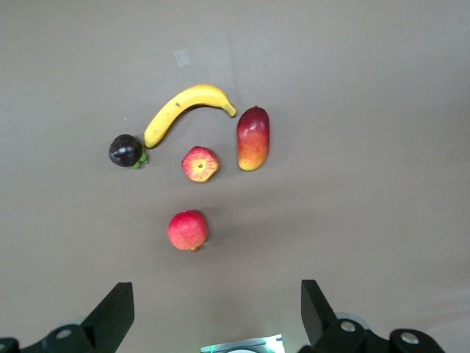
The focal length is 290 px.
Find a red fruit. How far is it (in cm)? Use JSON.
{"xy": [186, 227], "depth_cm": 55.1}
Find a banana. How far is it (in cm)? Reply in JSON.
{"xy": [200, 95], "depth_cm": 52.5}
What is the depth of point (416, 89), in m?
0.568
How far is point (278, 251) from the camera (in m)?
0.631
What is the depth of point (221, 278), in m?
0.641
